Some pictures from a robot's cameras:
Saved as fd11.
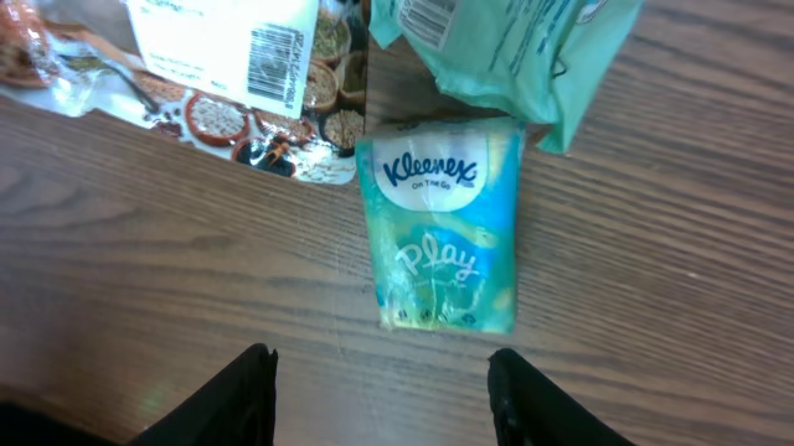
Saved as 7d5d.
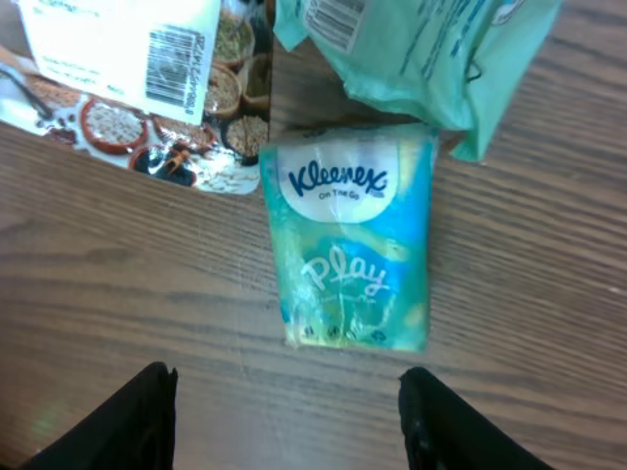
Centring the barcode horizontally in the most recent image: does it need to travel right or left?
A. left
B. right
B. right

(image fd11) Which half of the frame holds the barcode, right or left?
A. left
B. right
A. left

